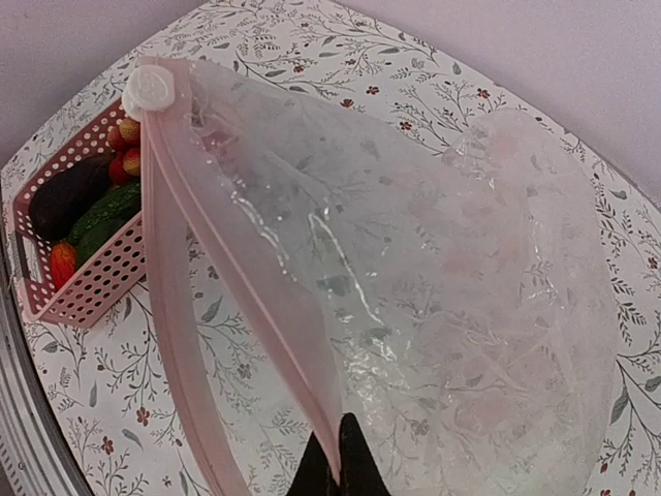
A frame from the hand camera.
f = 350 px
Operator: What distance separates pixel (394, 262) from the camera?
Robot: 12.6 inches.
Operator: Estimate how far from the lens pixel (79, 120) is.
Robot: 19.6 inches.
Operator: Pixel (304, 31) and pixel (576, 135): which of them is farther from the lens?
Robot: Pixel (304, 31).
Operator: Guess how far pixel (479, 204) is from the lens.
Robot: 13.2 inches.
